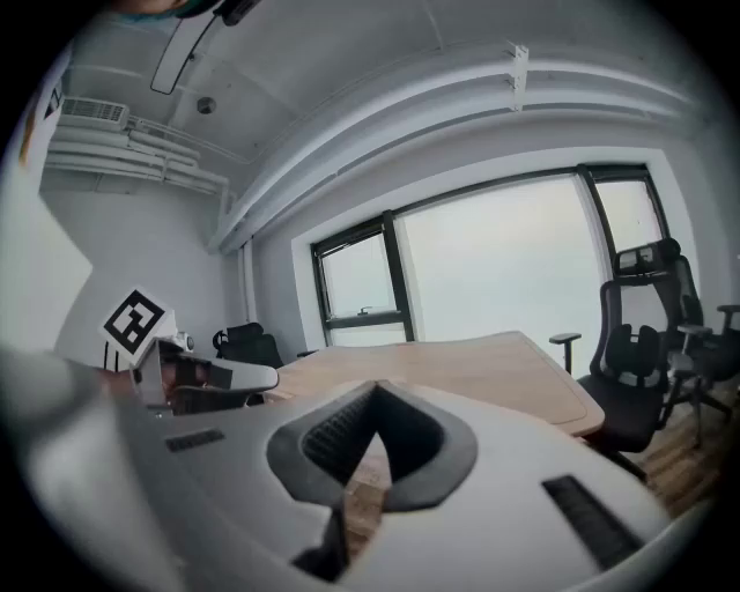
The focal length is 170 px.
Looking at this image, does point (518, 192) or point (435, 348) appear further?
point (518, 192)

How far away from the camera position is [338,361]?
3.263 feet

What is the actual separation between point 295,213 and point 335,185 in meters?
0.542

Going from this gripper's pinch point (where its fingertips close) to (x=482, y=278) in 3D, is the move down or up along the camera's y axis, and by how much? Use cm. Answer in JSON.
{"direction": "up", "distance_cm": 17.5}

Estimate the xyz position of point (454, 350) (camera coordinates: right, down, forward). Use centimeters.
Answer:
(40.3, 28.3, 80.2)

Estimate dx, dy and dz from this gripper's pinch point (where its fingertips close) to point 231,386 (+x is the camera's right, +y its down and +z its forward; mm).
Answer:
(-120, 29, 13)

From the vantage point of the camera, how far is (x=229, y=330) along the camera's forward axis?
1.347 metres

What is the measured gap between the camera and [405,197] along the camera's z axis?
123.0 centimetres

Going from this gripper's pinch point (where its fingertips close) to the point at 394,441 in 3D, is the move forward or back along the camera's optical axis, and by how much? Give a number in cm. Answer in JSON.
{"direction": "back", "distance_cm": 2.6}

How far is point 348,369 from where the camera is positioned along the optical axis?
2.735ft

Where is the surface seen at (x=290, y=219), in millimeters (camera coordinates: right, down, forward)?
(-850, -769, 1606)

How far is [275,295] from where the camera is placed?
1.750m

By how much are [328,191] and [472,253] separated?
50.32 inches

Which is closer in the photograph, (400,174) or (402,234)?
(400,174)

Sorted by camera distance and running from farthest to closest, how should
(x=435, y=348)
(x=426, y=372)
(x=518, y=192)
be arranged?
(x=518, y=192), (x=435, y=348), (x=426, y=372)

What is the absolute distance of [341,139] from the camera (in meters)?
0.858

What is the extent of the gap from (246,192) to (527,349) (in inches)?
79.15

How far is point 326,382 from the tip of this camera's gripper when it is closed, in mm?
723

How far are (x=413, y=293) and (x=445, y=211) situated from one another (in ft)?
2.391

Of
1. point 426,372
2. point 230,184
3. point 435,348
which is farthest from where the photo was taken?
point 230,184

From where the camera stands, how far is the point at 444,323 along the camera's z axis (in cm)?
133.5

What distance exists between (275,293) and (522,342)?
208.1 centimetres

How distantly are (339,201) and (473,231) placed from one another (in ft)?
3.578

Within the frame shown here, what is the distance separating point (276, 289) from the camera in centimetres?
173.6

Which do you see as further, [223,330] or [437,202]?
[223,330]

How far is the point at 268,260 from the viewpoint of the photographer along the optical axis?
1803 mm

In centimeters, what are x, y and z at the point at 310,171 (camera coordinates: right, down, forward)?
(-43.7, -84.5, 101.9)
